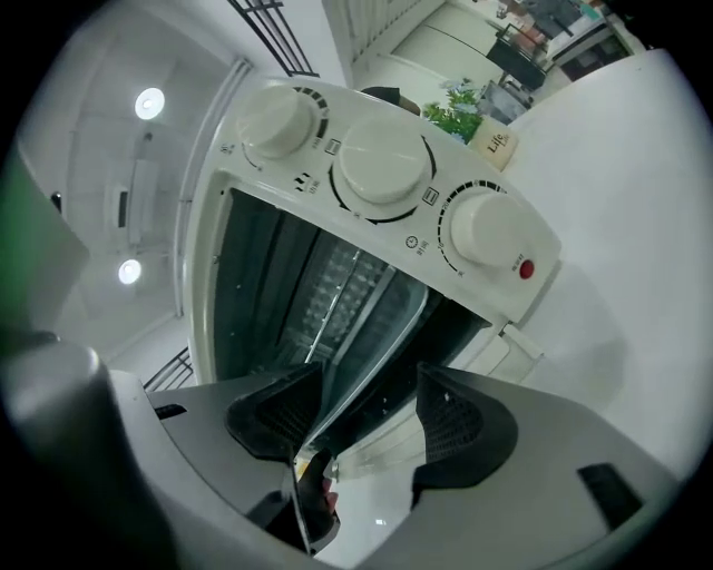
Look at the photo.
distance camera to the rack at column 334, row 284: 34.9 cm.
